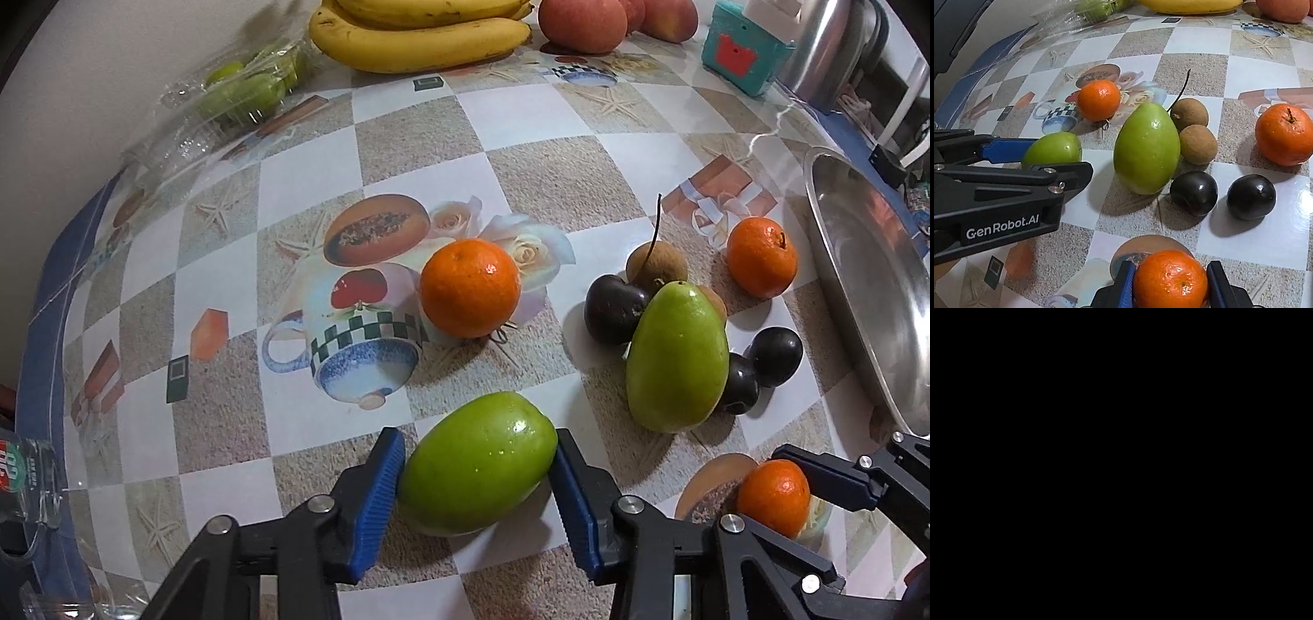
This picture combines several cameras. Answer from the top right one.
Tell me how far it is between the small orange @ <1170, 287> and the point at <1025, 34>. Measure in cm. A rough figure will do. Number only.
60
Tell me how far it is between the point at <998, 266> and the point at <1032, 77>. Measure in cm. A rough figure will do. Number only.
25
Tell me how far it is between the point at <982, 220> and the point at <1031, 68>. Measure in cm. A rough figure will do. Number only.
31
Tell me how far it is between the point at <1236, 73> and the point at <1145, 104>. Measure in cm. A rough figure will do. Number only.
11
